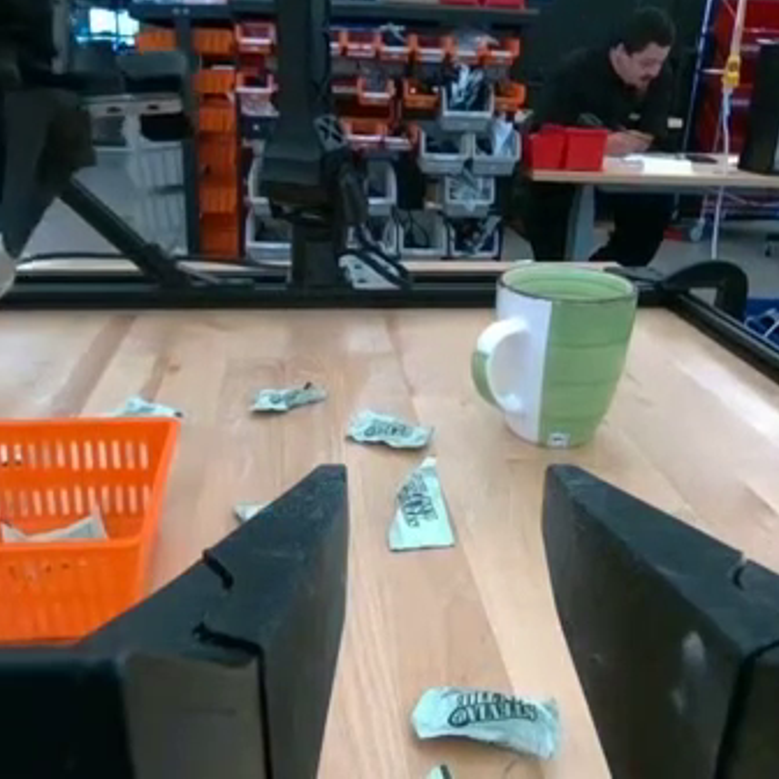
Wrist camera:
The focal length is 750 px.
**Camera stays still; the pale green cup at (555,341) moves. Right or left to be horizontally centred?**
left

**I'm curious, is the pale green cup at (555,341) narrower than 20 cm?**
Yes

